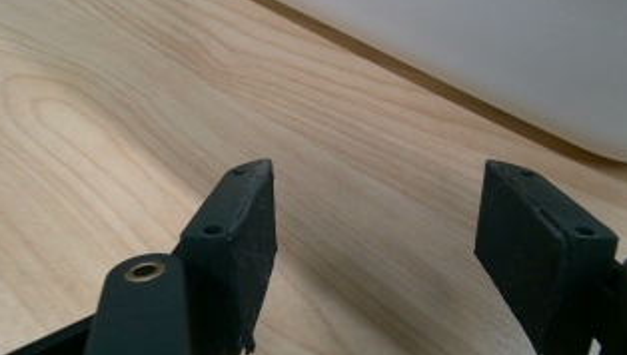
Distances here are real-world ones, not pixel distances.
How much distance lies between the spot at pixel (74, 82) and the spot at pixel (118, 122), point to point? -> 3.2 centimeters
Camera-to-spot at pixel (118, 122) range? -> 16.2 centimeters
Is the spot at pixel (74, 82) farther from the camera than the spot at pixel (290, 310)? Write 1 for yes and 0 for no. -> 1
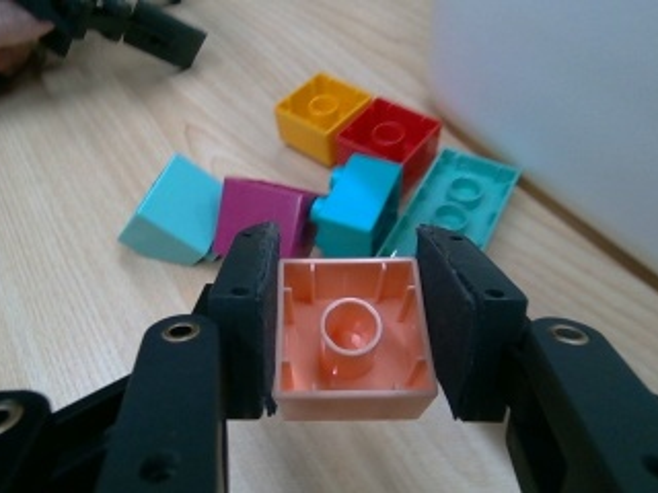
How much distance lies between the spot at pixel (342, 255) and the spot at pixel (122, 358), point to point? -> 8.7 centimeters
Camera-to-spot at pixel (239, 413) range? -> 7.9 centimeters
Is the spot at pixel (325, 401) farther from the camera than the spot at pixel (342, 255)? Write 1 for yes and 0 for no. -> 0
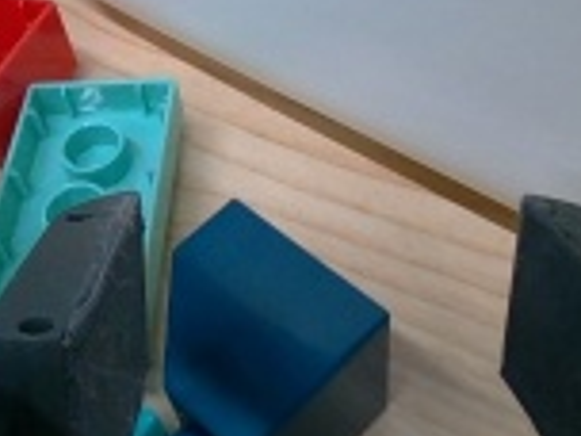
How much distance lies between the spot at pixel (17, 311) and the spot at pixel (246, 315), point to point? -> 4.8 centimeters
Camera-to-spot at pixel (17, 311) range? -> 7.4 centimeters
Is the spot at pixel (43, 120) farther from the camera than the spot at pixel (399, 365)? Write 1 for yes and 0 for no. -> 1
